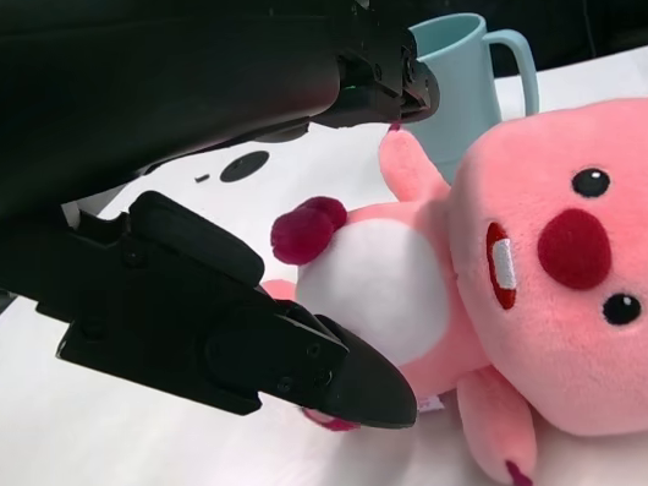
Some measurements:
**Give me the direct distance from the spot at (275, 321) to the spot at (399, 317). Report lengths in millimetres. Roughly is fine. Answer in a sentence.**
The segment joining the spot at (275, 321) and the spot at (399, 317) has a length of 71 millimetres.

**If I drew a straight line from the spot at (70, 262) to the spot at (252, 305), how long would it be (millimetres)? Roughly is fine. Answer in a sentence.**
As the crow flies, the spot at (70, 262) to the spot at (252, 305) is 33 millimetres.

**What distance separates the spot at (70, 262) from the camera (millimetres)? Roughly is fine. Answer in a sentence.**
The range from the camera to the spot at (70, 262) is 81 millimetres.

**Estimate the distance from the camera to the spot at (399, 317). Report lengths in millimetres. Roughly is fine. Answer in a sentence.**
The spot at (399, 317) lies at roughly 160 millimetres from the camera.

